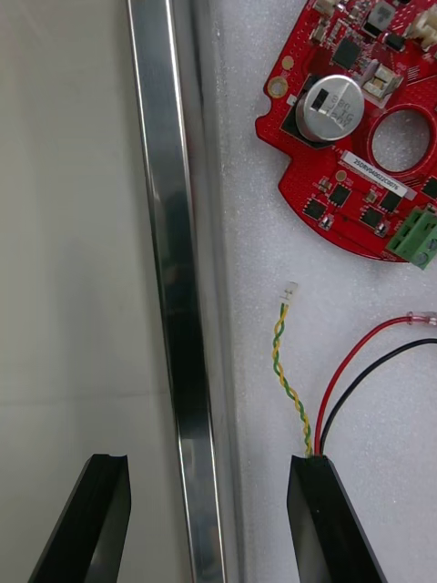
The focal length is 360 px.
<question>How far does the camera sit from the surface at (174, 37)? Reply in plain English.</question>
<answer>From the look of it, the surface at (174, 37) is 8.7 cm from the camera.</answer>
<question>Say which is more distant from the camera: the surface at (82, 99) or the surface at (32, 440). Reply in plain English.</question>
<answer>Comparing the surface at (32, 440) and the surface at (82, 99), the more distant object is the surface at (32, 440).</answer>
<question>the depth at the surface at (48, 66)? Reply in plain English.</question>
<answer>The surface at (48, 66) has a depth from the camera of 11.4 cm.</answer>
